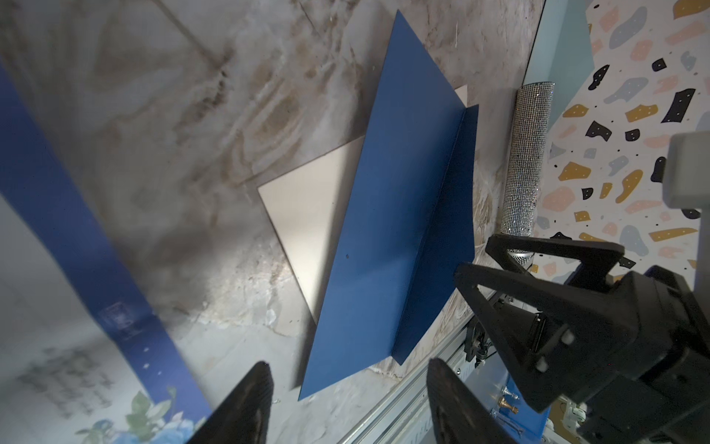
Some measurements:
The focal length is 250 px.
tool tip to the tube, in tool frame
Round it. 24 centimeters right, then 3 centimeters up, then 27 centimeters forward.
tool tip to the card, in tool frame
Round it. 10 centimeters left, then 2 centimeters up, then 0 centimeters back.
